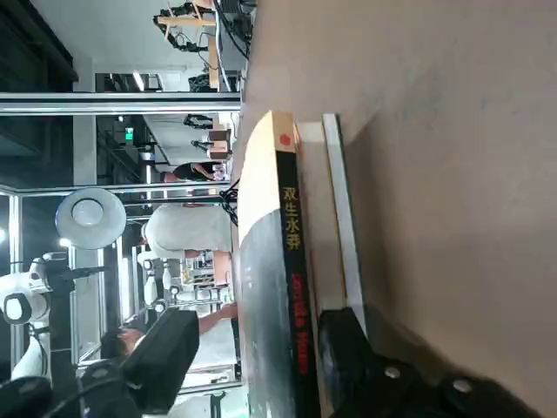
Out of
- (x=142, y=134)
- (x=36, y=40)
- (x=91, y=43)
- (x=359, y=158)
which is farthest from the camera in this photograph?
(x=142, y=134)

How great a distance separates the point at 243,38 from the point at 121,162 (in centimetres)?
539.6

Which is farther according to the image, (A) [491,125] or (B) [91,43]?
(B) [91,43]

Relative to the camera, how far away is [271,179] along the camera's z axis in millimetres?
161

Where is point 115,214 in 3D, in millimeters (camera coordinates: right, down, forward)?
(-308, 4, 623)

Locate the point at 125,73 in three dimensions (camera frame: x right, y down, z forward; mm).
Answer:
(-2423, -2168, 5208)

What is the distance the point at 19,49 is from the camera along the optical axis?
3680 mm

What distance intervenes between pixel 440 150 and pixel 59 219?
0.651 m

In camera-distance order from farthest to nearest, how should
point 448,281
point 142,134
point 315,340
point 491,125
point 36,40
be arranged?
point 142,134
point 36,40
point 315,340
point 448,281
point 491,125

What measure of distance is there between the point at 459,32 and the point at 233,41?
26.69 inches

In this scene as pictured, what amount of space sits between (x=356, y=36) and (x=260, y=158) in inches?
3.29

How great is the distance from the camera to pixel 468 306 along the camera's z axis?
0.353ft

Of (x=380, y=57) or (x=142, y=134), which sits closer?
(x=380, y=57)

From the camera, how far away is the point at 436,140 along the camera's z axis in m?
0.119

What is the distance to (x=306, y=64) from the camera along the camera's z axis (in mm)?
275

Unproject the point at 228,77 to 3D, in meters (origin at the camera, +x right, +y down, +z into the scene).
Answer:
(-0.147, -0.376, 0.937)

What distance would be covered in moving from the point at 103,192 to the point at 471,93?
2.113 ft

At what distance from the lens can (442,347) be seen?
0.122m

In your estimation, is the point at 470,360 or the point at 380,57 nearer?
the point at 470,360

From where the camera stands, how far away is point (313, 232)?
19.1 centimetres

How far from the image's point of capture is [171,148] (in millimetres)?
5382

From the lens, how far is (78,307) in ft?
13.563

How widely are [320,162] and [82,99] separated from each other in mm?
815
